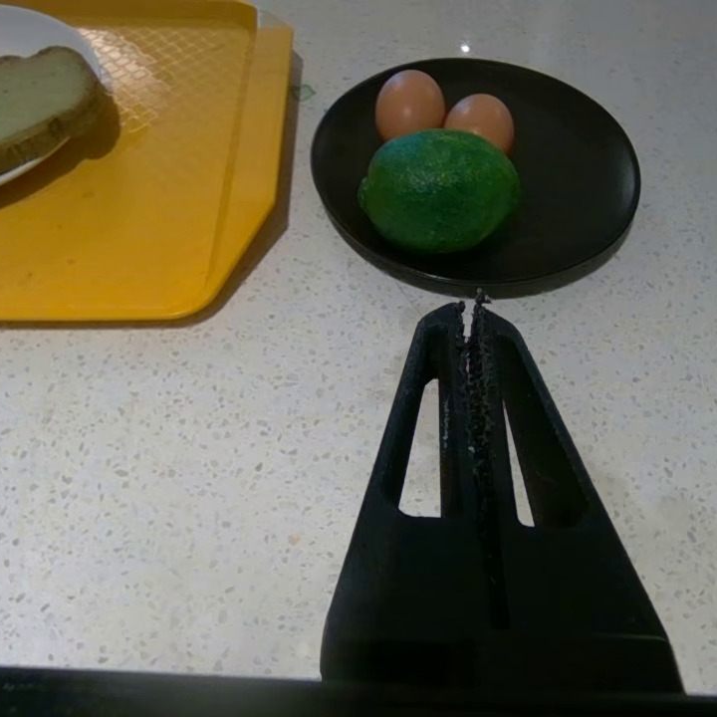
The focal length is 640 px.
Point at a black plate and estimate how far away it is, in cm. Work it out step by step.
Position in the image: (575, 160)
Edges: (313, 173), (638, 173)
Span in the image = 638 - 313 = 325 px
Real span: about 19.8 cm
Distance = focal length * real span / span in the image = 640 * 19.8 / 325 = 39.0 cm
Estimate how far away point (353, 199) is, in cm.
37.5
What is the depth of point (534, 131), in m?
0.424
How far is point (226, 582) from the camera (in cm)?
27.3
